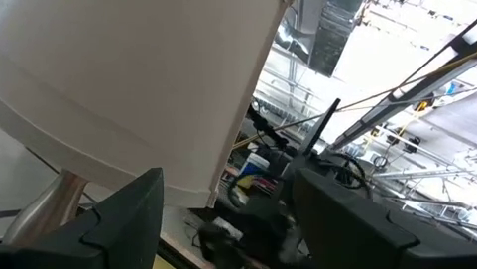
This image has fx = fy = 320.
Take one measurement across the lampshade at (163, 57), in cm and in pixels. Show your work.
Physical size ≈ 19.0 cm
Opposite edges: (14, 2), (252, 91)
Size in the image = √((252 - 14)² + (91 - 2)²) = 254 px
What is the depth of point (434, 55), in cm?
203.9
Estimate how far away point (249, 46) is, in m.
0.257
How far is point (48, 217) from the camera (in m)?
0.319
